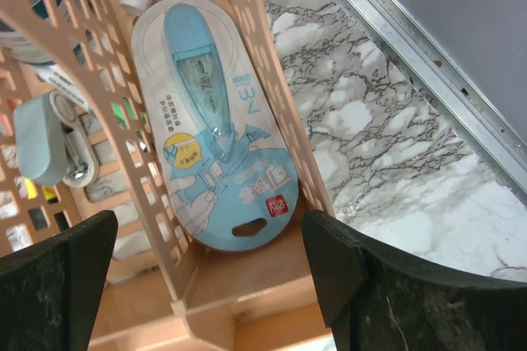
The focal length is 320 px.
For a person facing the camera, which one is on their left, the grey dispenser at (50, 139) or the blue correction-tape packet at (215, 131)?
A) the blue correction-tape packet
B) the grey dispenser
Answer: A)
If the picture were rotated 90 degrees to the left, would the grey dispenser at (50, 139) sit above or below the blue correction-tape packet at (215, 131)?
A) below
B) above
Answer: A)
